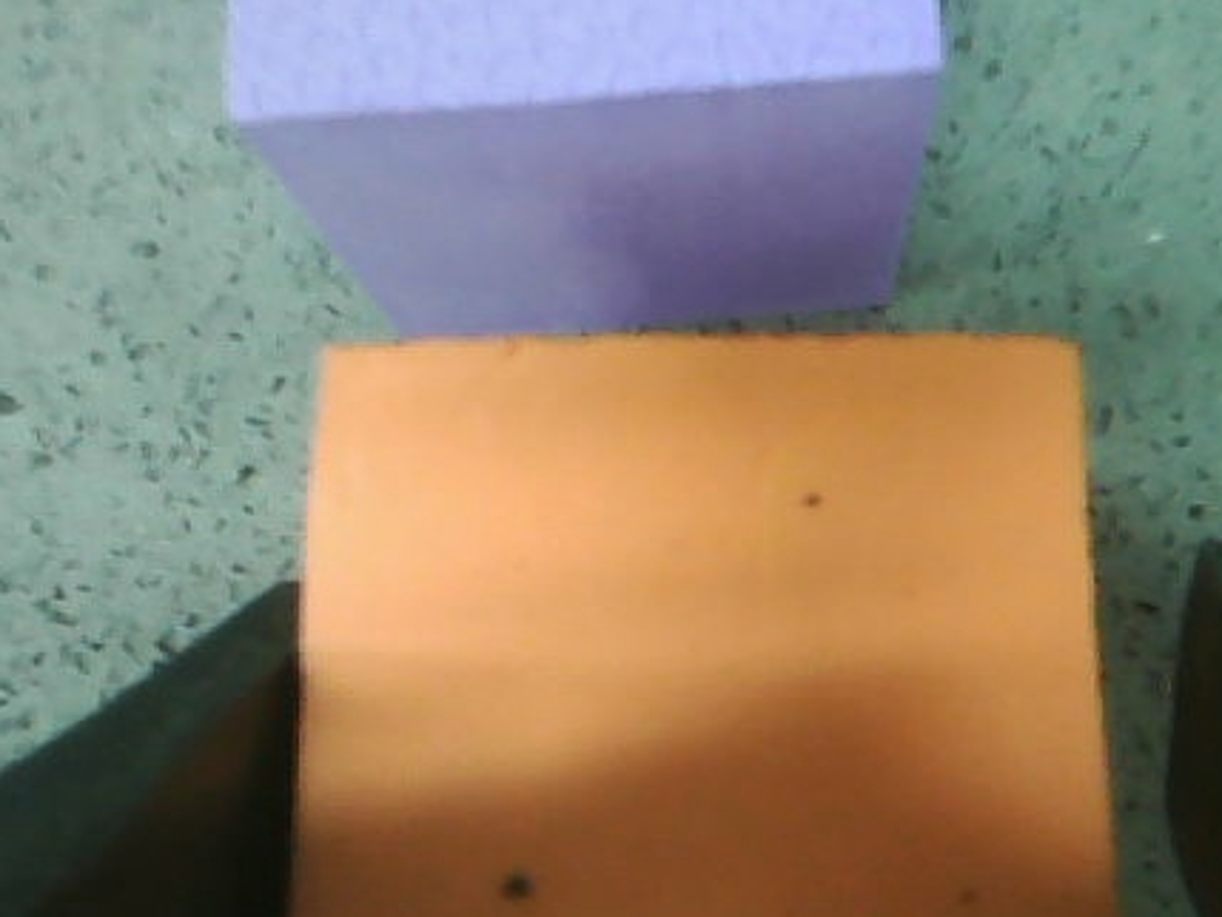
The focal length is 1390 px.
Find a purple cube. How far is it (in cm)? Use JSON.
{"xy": [588, 46], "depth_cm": 11.7}
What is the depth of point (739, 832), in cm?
9.8
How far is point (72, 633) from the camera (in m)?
0.16
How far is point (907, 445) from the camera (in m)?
0.10
